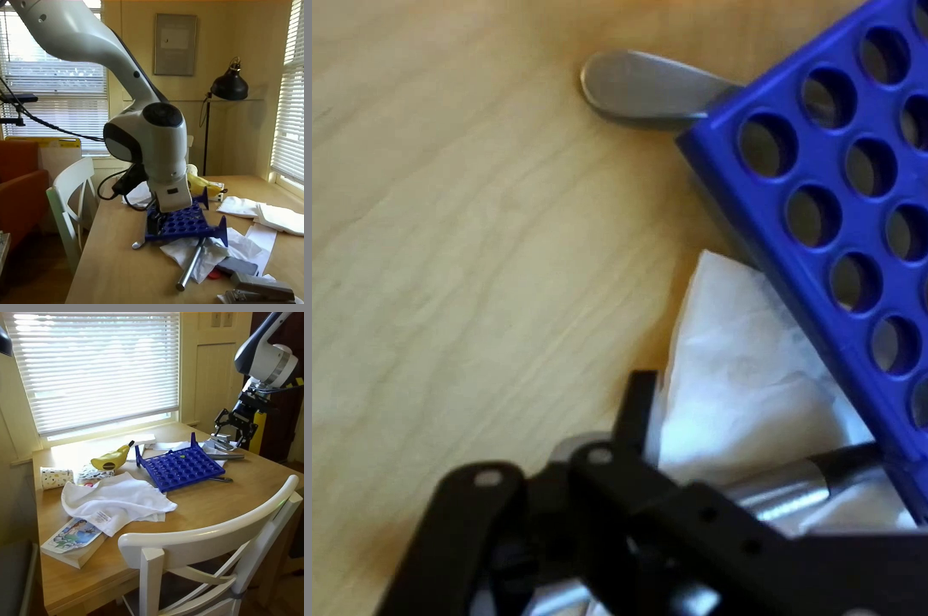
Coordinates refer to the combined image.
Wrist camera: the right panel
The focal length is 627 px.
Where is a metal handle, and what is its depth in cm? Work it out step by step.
Pixel: (650, 85)
Opposite edges: (652, 120), (665, 59)
Span in pixels = √((665 - 652)² + (120 - 59)²) = 62 px
True span ≈ 2.4 cm
Distance = focal length × true span / span in pixels = 627 × 2.4 / 62 = 24.3 cm
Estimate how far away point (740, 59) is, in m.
0.261
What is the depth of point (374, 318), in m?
0.213
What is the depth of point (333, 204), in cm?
20.4
